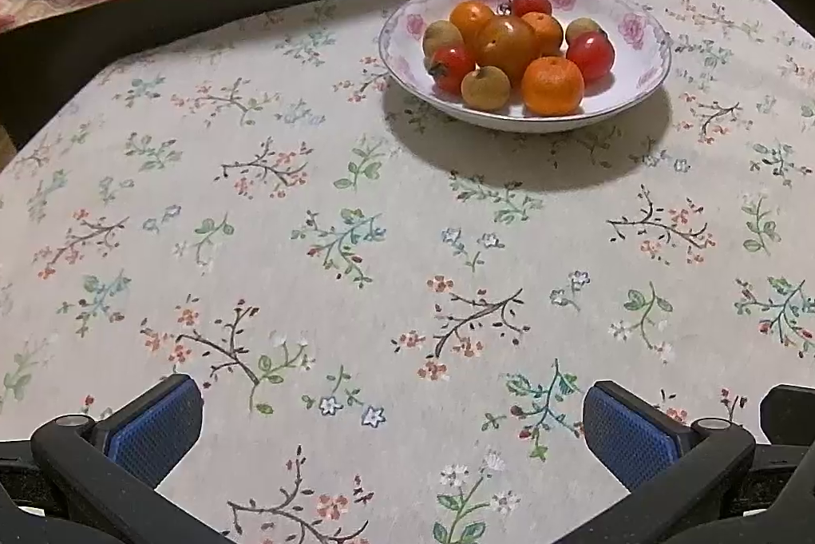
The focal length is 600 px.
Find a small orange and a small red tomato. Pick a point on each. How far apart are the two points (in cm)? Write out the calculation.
Small orange: pixel (551, 81), depth ≈ 30.3 cm
Small red tomato: pixel (591, 53), depth ≈ 32.4 cm
Difference across the image ≈ 4.1 cm
Depth difference = 32.4 − 30.3 = 2.1 cm
Total distance = √(difference across the image² + depth difference²) = √(4.1² + 2.1²) = 4.6 cm
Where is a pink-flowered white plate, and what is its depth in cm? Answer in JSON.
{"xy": [644, 49], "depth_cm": 33.3}
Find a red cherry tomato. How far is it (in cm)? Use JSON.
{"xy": [453, 63], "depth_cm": 32.7}
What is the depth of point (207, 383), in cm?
23.7
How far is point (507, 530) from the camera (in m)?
0.188
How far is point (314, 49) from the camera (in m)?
0.409
